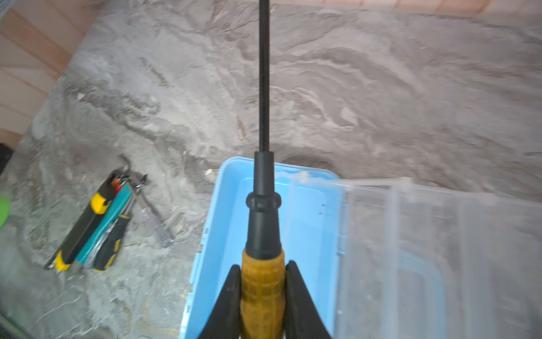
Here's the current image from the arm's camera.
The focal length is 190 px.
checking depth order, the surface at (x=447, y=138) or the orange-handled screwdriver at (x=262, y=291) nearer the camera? The orange-handled screwdriver at (x=262, y=291)
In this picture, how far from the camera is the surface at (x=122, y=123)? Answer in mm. 401 mm
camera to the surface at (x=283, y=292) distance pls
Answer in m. 0.077 m
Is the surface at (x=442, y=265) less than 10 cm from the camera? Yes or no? No
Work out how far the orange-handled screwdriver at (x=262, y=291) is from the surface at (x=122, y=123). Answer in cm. 45.6 cm
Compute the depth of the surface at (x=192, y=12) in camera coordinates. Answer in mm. 456 mm
